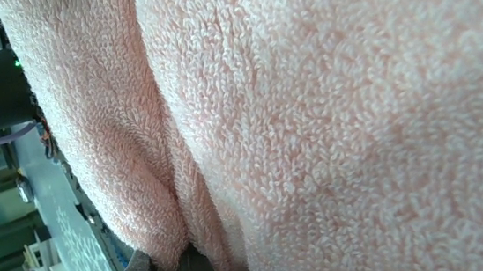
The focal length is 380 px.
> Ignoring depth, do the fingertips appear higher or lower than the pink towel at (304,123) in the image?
Lower.
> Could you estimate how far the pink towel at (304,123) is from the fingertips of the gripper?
0.087 m.
